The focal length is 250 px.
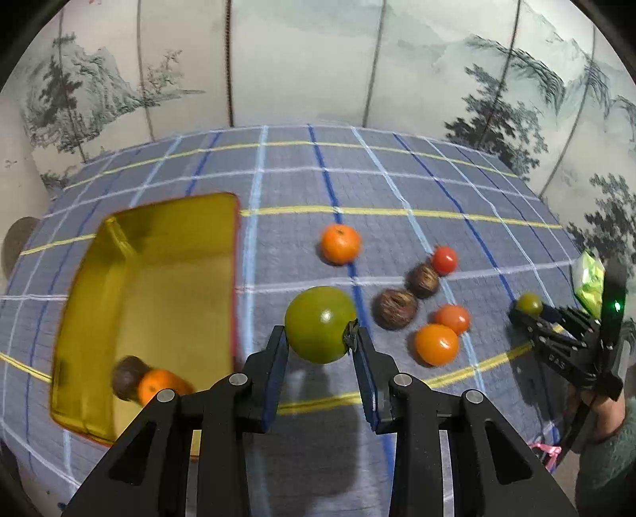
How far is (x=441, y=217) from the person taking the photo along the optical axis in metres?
0.322

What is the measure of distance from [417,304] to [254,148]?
0.392 meters

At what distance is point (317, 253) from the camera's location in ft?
0.844

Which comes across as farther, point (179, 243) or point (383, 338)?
point (179, 243)

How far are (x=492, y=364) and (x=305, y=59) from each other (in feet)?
3.009

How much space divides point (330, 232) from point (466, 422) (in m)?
0.203

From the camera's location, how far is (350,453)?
140 millimetres

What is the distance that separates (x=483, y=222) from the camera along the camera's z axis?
1.084ft

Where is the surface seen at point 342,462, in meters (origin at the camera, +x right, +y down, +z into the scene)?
(0.017, 0.139, 0.135)

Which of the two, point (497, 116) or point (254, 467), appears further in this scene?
point (497, 116)

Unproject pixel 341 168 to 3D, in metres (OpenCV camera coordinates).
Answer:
(0.037, -0.166, 0.378)

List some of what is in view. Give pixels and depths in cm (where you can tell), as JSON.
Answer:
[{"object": "green tomato", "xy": [320, 324], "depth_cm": 11.6}, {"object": "tin", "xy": [99, 397]}]

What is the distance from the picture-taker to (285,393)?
16.8 centimetres

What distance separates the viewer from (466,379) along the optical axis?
0.179 m

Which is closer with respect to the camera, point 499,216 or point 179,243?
point 179,243

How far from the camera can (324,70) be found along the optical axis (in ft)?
2.065

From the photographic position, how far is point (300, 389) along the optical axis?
17.0 cm

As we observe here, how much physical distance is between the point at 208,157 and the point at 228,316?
0.332 metres
